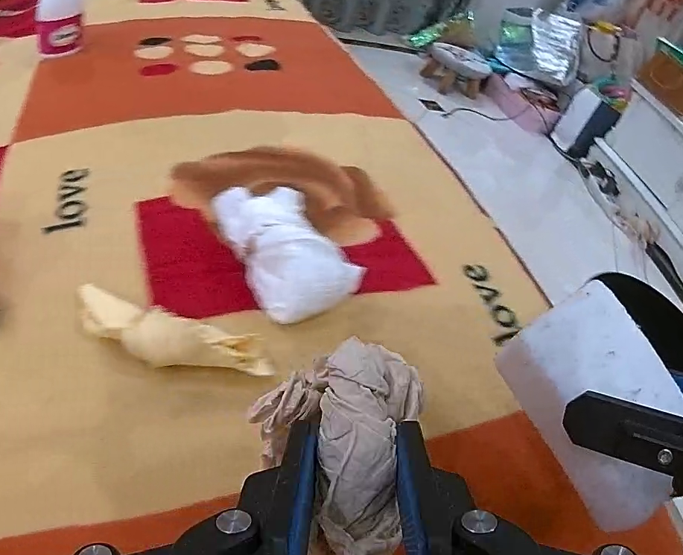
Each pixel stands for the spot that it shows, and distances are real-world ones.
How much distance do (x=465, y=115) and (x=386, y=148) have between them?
4.938ft

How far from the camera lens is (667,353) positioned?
367mm

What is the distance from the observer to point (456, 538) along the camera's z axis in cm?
6.8

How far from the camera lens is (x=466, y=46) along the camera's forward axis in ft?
6.18

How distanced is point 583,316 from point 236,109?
29.1 centimetres

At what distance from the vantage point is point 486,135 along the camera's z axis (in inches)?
63.58

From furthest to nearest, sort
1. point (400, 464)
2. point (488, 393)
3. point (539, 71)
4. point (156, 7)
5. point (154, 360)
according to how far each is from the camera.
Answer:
point (539, 71)
point (156, 7)
point (488, 393)
point (154, 360)
point (400, 464)

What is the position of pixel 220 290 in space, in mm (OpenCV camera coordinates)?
(-59, 6, 221)

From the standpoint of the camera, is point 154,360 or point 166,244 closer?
point 154,360

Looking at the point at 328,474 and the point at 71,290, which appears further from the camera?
the point at 71,290

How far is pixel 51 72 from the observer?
33.0 cm

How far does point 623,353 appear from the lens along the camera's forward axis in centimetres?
14.3

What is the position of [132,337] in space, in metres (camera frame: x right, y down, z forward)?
(-0.087, 0.023, 0.176)

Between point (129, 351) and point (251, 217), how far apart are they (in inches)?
3.37

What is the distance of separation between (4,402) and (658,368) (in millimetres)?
264

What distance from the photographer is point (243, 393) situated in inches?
7.36

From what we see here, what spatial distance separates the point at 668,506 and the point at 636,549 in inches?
1.83

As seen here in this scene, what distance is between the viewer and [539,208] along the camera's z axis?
53.64 inches

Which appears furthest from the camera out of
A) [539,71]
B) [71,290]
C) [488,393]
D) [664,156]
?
[539,71]

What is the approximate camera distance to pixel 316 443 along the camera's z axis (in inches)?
4.13

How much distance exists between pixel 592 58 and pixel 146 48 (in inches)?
77.45

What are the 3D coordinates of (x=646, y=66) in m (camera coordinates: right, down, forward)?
(1.112, -0.822, 1.299)

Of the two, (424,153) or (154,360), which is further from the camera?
(424,153)
